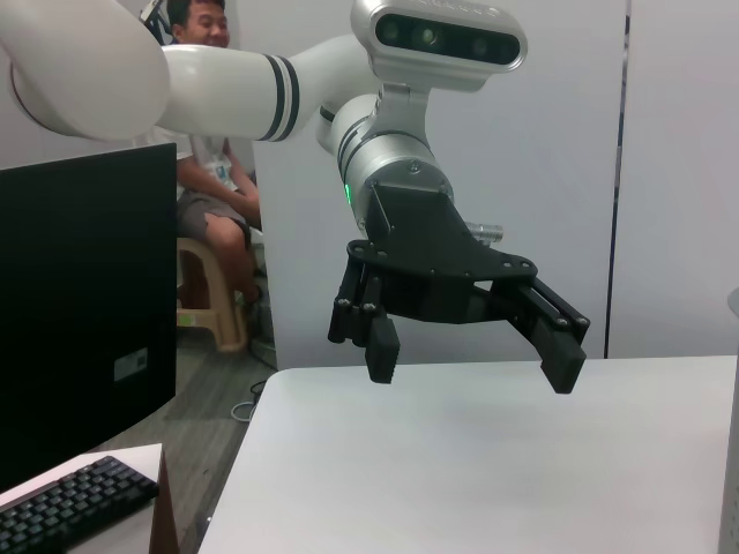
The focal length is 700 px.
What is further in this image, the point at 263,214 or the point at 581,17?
the point at 263,214

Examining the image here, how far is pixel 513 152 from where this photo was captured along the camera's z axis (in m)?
0.745

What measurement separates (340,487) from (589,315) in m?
0.388

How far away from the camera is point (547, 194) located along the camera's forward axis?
761mm

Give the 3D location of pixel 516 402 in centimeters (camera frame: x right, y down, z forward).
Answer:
(13.8, 12.0, 69.2)

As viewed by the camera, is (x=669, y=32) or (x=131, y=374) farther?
(x=131, y=374)

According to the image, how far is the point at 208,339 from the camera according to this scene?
2744 millimetres

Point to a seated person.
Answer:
(202, 173)

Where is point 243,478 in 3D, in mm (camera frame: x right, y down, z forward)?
(-113, 168, 598)

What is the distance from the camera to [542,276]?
0.800 m

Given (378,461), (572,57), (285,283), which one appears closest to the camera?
(378,461)

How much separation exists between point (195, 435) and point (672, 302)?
1.625 m

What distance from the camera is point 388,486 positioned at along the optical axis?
57.6cm

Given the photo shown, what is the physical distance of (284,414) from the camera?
2.270ft

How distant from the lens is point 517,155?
0.745 m

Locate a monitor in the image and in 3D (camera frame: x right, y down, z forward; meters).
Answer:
[80, 312], at (-0.327, 0.034, 0.780)

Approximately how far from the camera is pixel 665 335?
32.26 inches

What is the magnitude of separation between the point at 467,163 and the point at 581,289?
0.654ft

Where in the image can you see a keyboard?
(68,508)

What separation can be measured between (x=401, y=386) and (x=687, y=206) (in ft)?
1.184
